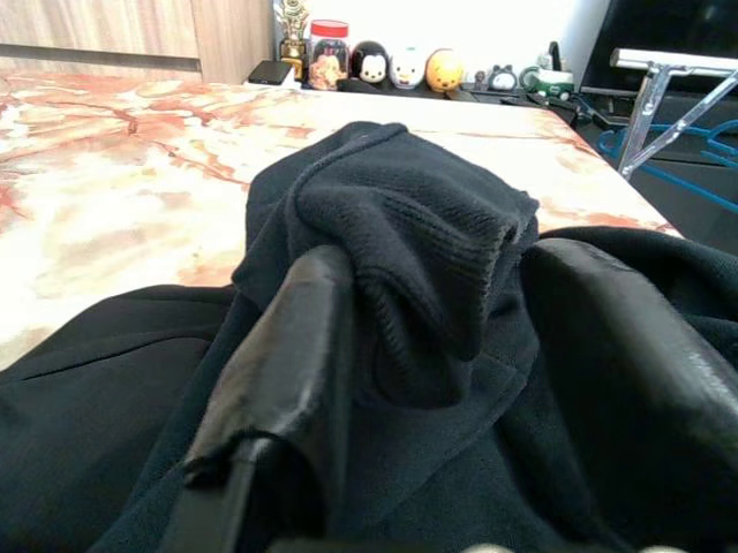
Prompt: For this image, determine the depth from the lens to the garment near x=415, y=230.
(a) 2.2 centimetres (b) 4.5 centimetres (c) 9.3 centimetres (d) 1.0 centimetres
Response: c

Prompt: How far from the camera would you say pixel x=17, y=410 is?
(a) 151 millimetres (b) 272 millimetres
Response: a

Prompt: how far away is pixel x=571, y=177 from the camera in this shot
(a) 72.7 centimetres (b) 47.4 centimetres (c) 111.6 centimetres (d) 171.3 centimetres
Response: b

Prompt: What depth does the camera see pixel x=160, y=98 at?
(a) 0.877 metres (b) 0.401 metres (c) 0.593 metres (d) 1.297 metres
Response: c

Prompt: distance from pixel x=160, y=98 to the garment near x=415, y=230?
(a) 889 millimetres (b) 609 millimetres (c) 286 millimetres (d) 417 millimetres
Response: b

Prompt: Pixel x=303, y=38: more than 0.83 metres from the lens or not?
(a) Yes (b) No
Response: a

